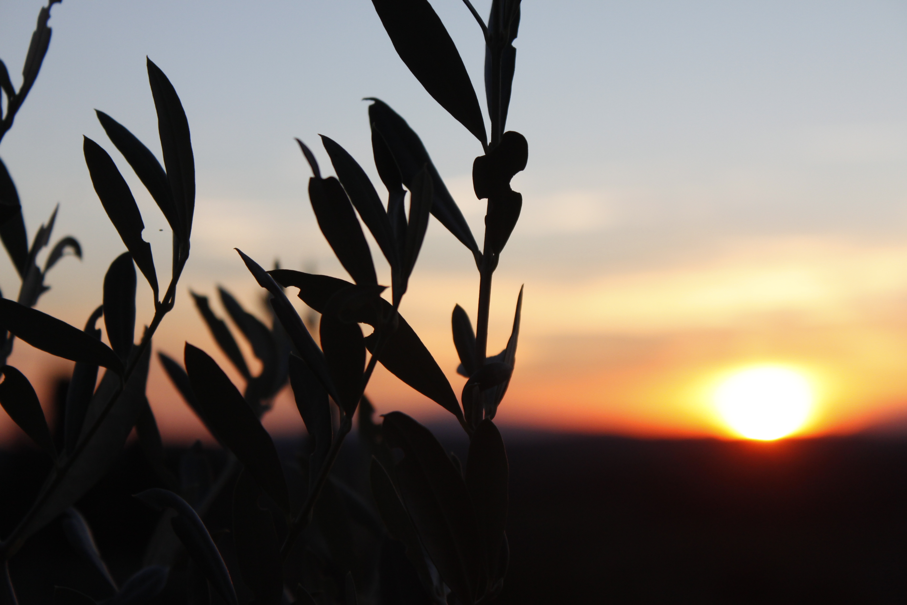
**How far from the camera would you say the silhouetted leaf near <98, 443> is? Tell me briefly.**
It's 0.213m away.

